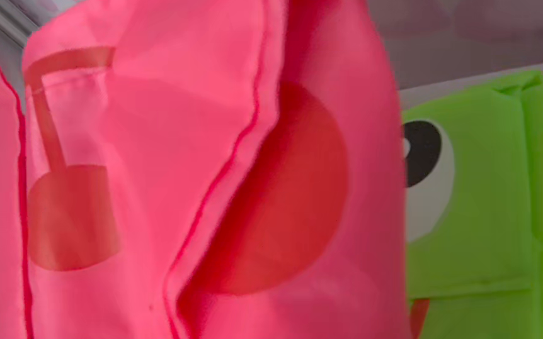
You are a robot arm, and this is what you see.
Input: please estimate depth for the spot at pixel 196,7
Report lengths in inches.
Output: 3.3in.
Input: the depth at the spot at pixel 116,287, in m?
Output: 0.134m.
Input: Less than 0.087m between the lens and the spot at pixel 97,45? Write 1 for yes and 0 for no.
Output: 0
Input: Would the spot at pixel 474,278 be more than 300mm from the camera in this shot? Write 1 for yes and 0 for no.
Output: 0
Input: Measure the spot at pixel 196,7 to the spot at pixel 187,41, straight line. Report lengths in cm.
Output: 0.6cm.
